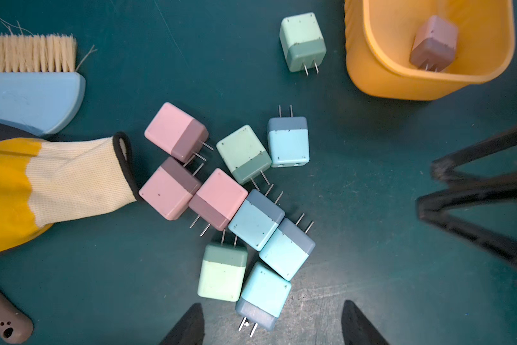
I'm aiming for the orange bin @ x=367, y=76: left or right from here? With respect to the fingers, the orange bin @ x=367, y=76 is located on the right.
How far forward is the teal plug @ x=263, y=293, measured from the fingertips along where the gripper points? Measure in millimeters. In the pointing direction, the distance still to close between the jaws and the teal plug @ x=263, y=293 is 75 mm.
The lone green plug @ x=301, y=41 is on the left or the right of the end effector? To bring the tool in line with the lone green plug @ x=301, y=41, nudge it right.
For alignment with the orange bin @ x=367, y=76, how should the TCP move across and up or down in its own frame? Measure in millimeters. In the gripper's own frame, pointing the fingers straight at the orange bin @ x=367, y=76 calls for a shift of 100 mm right and 77 mm up.
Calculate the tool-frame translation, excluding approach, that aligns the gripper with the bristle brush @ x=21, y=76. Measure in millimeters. To line the gripper up with the bristle brush @ x=21, y=76 in its own frame, it should move 249 mm left and 78 mm up.
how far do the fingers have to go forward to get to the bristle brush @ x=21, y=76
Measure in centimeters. Along where the gripper points, the separation between its tips and the bristle brush @ x=21, y=76 is 17.0 cm.
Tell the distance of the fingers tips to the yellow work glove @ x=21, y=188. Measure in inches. The separation between the fingertips and the yellow work glove @ x=21, y=188 measures 9.0 in.
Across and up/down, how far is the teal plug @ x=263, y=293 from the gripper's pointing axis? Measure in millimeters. To line the gripper up with the teal plug @ x=263, y=293 in its own frame, it should move 9 mm left and 97 mm down.
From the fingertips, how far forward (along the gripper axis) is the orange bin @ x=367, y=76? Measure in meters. Depth-wise, along the approach, the orange bin @ x=367, y=76 lies in front of the fingers by 0.184 m.
